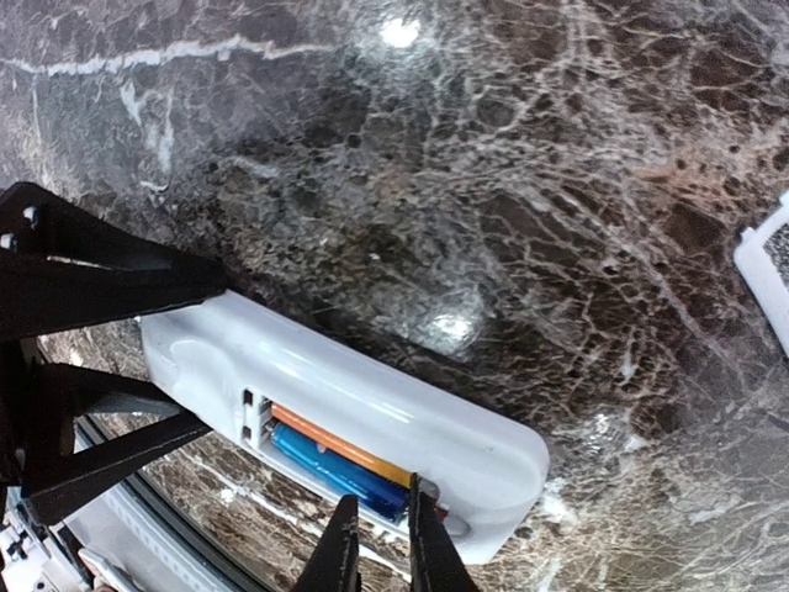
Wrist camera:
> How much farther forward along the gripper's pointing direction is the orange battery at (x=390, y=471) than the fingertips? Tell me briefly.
Around 0.8 cm to go.
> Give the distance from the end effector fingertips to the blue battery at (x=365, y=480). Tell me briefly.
1.1 cm, roughly.
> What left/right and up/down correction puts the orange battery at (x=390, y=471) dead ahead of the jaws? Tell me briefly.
Translate 0.1 cm right and 0.6 cm up.
